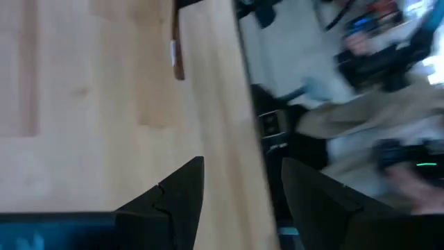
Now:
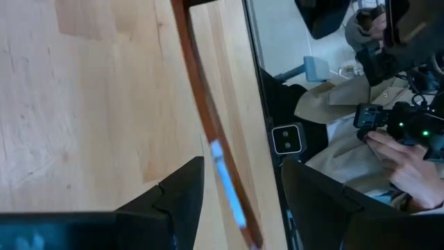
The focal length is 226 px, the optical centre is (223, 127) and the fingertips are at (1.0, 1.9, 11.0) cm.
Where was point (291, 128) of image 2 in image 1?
[273, 114]
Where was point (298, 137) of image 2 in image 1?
[278, 120]
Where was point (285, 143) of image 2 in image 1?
[269, 127]
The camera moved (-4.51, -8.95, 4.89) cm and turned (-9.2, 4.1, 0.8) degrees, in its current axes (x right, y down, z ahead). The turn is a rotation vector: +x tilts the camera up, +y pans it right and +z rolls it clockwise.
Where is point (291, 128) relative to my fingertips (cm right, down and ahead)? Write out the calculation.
Match in image 1: (273, 114)
Lens distortion: small
With the camera's turn undone = (273, 114) rotated by (9.2, -4.1, -0.8) degrees = (257, 77)
Shift in y = 77 - 128 = -51 px
Pixels from centre = 77 - 127 = -50 px
Depth = (focal length × move down - pixels from centre × move ahead) / shift = (226 × (-8.95) - (-50) × 4.89) / (-51) = (-2022.7 - (-244.5)) / (-51) = -1778.2 / (-51) = 34.9 cm
Right of the camera = (x - centre x) × depth / focal length = (291 - 223) × 34.9 / 226 = 10.5 cm
Down from the camera = (y - centre y) × depth / focal length = (128 - 127) × 34.9 / 226 = 0.2 cm
From the fingertips = (right, down, depth) - fingertips = (10.5, 0.2, 34.9) - (1.0, 1.9, 11.0) = (9.5, -1.7, 23.9) cm
Would the fingertips close on that exact spot? no
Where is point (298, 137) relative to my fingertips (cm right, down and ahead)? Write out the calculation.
Match in image 1: (278, 120)
Lens distortion: small
With the camera's turn undone = (278, 120) rotated by (9.2, -4.1, -0.8) degrees = (262, 83)
Shift in y = 83 - 137 = -54 px
Pixels from centre = 83 - 127 = -44 px
Depth = (focal length × move down - pixels from centre × move ahead) / shift = (226 × (-8.95) - (-44) × 4.89) / (-54) = (-2022.7 - (-215.16)) / (-54) = -1807.54 / (-54) = 33.5 cm
Right of the camera = (x - centre x) × depth / focal length = (298 - 223) × 33.5 / 226 = 11.1 cm
Down from the camera = (y - centre y) × depth / focal length = (137 - 127) × 33.5 / 226 = 1.5 cm
From the fingertips = (right, down, depth) - fingertips = (11.1, 1.5, 33.5) - (1.0, 1.9, 11.0) = (10.1, -0.4, 22.5) cm
Would the fingertips close on that exact spot? no
